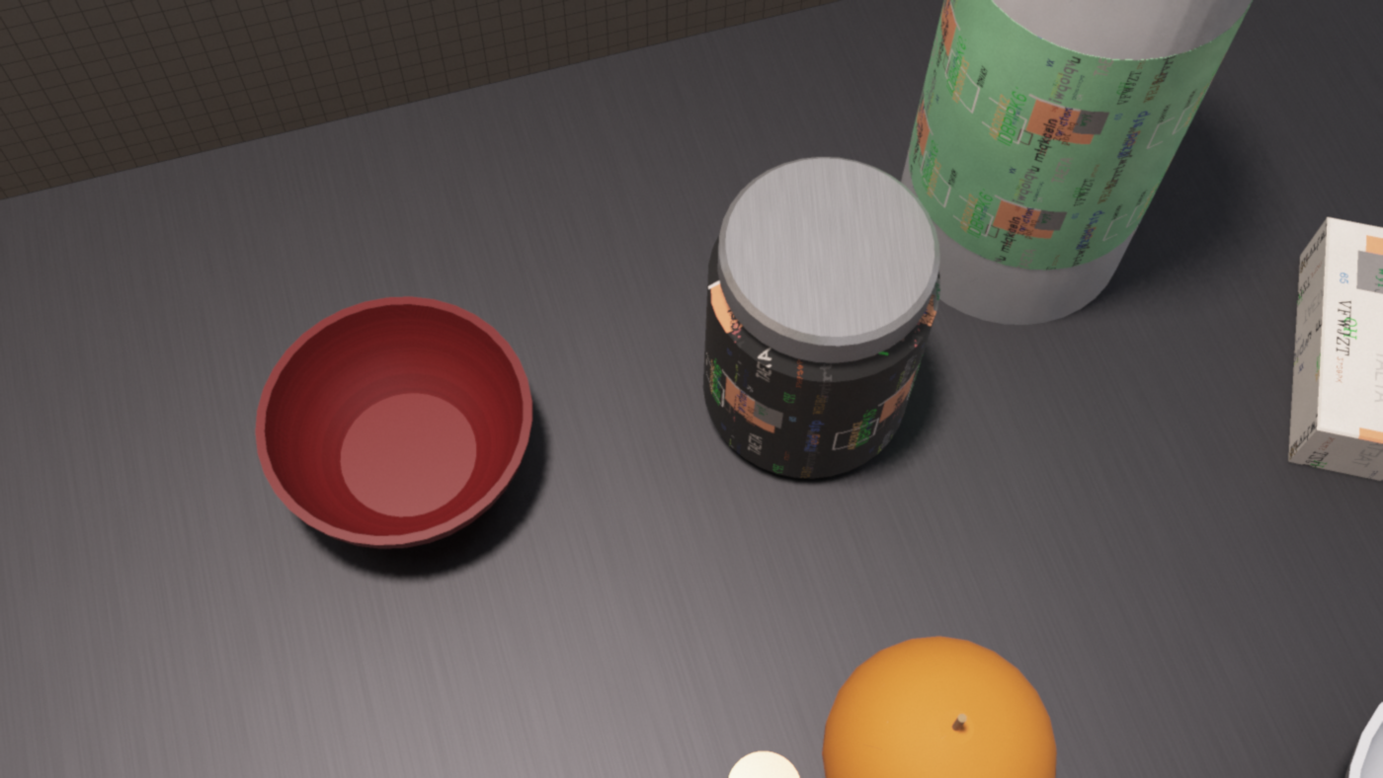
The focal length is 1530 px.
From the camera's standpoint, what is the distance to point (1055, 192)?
1.617 feet

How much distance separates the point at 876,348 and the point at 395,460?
18.2 cm

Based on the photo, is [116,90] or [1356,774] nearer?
[1356,774]

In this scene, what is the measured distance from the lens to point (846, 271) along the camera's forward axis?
46.3 centimetres

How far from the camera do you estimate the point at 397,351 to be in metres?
0.55

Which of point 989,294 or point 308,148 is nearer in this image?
point 989,294

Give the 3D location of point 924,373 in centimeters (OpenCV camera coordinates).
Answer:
(8.6, -0.6, 56.2)

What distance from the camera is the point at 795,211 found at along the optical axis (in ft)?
1.55

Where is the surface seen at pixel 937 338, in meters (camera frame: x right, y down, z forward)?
(0.092, -0.019, 0.569)

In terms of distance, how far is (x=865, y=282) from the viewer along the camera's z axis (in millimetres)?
462

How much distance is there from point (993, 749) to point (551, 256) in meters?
0.25

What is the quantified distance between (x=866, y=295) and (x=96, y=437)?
28.3cm

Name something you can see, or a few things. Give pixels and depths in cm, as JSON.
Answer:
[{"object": "jar", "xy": [818, 315], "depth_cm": 45.6}]

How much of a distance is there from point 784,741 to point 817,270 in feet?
0.51

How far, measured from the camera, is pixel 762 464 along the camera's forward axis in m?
0.54

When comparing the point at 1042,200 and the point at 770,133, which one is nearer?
the point at 1042,200

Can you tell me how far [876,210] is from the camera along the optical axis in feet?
1.55

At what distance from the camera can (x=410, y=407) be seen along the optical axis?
548 millimetres
